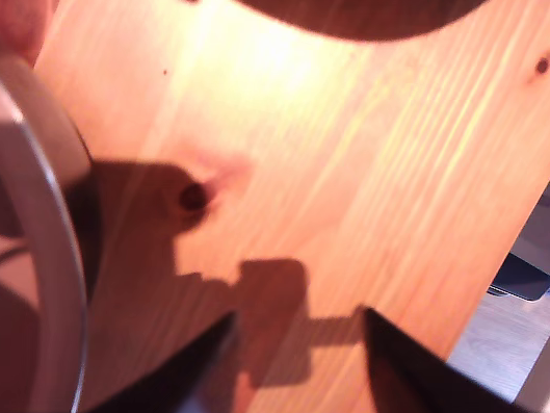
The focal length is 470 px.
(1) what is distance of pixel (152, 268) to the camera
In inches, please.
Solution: approximately 8.5 inches
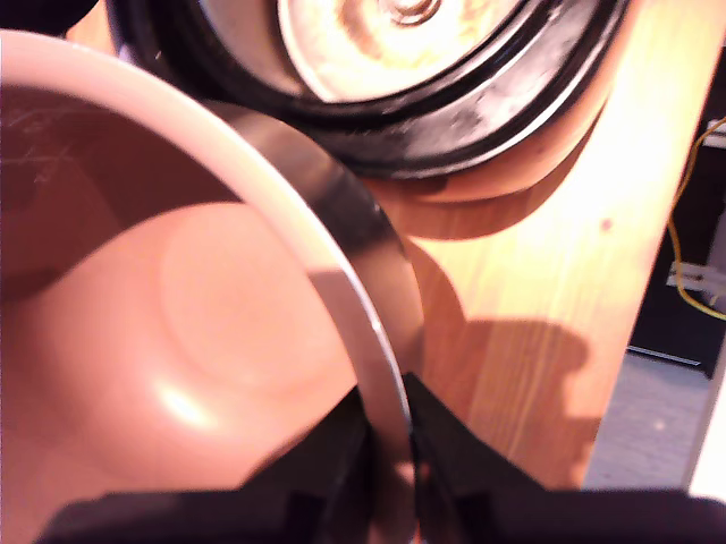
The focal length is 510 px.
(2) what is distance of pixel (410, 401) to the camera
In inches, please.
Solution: approximately 4.4 inches
